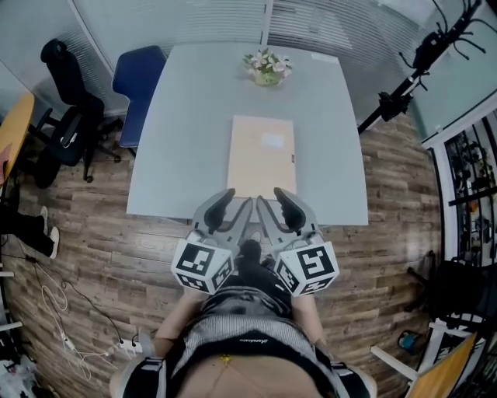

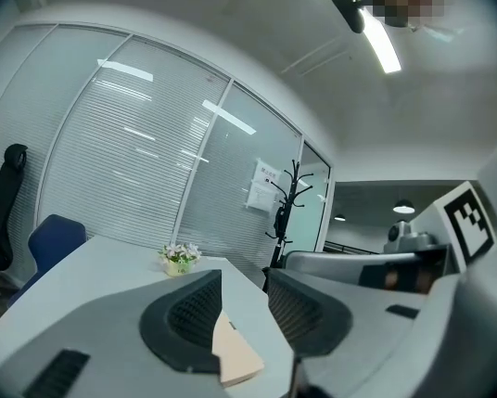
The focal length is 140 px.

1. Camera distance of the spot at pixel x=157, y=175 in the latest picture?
83.1 cm.
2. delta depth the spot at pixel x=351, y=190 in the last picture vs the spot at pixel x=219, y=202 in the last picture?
332.9 cm.
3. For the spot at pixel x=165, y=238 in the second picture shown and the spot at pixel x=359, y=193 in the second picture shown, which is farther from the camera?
The spot at pixel x=359, y=193 in the second picture shown.
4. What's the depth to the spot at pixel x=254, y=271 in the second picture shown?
130.7 cm.
